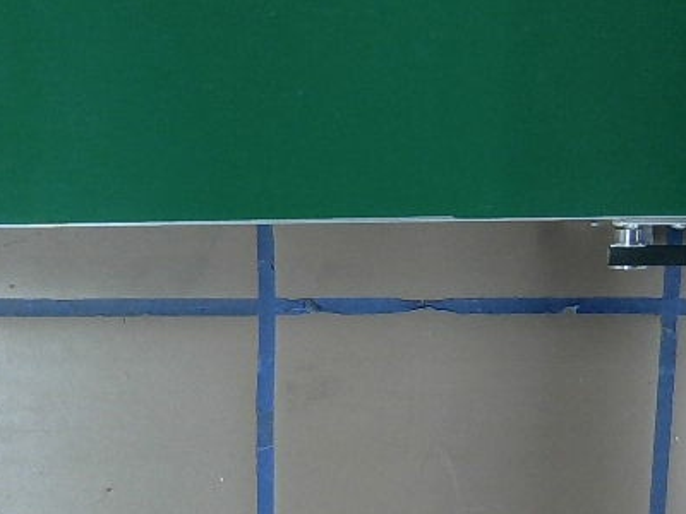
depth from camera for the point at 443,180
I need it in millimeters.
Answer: 393 millimeters
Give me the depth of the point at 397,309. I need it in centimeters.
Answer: 47.1 centimeters
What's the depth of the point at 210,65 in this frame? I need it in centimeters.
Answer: 38.0 centimeters
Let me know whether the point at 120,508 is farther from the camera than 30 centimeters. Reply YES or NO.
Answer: YES
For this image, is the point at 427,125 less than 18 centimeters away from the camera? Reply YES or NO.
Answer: NO
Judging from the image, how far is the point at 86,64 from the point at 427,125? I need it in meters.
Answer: 0.164 meters
